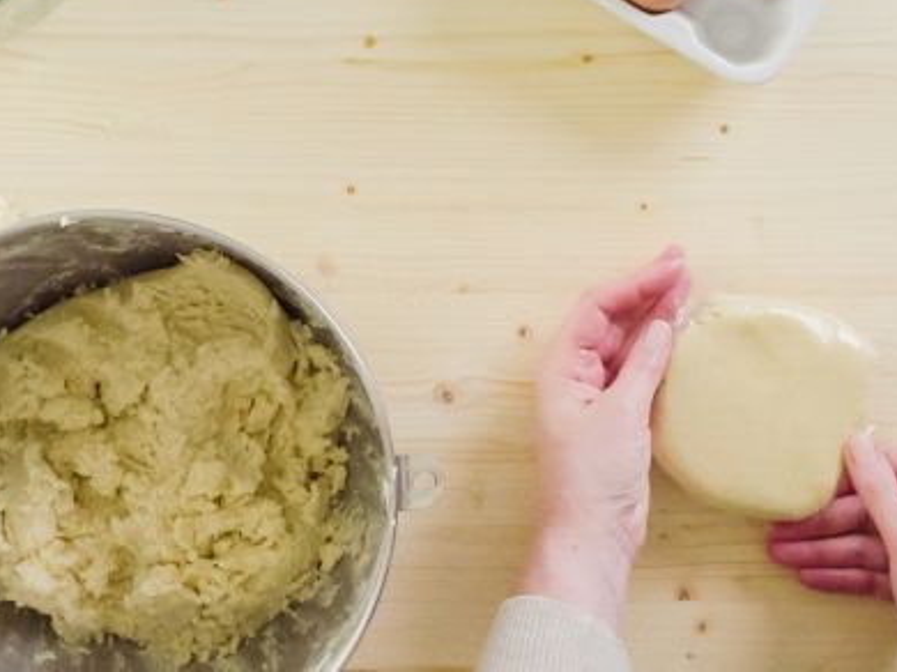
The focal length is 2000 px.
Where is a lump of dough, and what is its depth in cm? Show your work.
Position in the image: (760, 406)
Endpoints: (714, 502), (808, 311)
Size in pixels = √((808 - 714)² + (502 - 311)²) = 213 px
Physical size ≈ 11.4 cm
Depth = focal length · physical size / size in pixels = 2000 · 11.4 / 213 = 107.0 cm
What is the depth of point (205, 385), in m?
1.017
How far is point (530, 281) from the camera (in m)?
1.097
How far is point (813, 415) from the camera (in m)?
1.067
